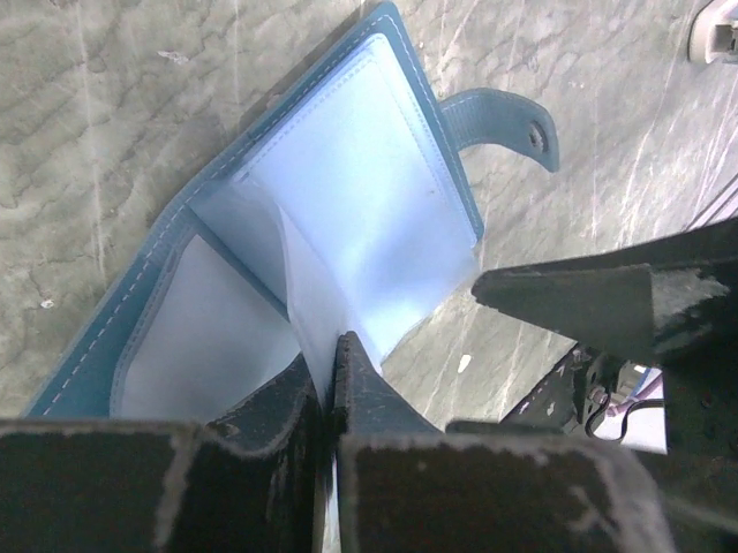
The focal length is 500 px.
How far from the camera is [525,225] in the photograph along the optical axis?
24.0 cm

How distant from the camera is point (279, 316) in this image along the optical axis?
0.508 feet

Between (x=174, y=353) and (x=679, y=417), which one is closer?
(x=174, y=353)

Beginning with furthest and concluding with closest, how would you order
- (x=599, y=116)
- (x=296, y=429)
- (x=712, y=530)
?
1. (x=599, y=116)
2. (x=712, y=530)
3. (x=296, y=429)

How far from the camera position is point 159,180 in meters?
0.12

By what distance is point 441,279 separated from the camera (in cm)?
19.2

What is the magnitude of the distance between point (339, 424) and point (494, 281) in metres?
0.10

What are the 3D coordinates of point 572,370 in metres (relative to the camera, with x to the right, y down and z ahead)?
(0.141, 0.065, 0.346)

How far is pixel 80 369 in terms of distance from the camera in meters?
0.12

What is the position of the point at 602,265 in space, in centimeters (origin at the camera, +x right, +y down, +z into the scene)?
(7.0, -0.3, 15.1)

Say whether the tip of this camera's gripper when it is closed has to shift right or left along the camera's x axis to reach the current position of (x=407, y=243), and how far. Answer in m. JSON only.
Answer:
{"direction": "right", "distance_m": 0.023}

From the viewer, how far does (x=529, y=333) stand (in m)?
0.28

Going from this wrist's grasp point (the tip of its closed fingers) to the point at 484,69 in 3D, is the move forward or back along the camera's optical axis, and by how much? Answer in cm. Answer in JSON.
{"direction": "forward", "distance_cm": 3.4}

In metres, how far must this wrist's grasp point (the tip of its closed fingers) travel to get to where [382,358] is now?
0.04

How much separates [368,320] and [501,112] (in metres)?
0.08

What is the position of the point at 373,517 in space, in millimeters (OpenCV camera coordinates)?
(0, 15, 30)

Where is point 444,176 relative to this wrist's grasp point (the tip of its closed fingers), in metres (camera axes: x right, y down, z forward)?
(0.035, -0.052, 0.019)

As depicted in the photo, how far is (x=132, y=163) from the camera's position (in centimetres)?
11.5

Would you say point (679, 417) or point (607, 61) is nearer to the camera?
point (679, 417)

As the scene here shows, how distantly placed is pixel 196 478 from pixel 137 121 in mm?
102

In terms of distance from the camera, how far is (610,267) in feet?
0.49

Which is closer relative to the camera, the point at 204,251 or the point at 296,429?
the point at 296,429

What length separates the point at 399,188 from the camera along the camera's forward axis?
0.515ft

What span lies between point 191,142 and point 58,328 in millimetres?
55

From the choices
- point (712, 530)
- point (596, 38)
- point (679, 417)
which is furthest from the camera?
point (596, 38)

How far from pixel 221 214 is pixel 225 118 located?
2.5cm

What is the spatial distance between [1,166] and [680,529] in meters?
0.18
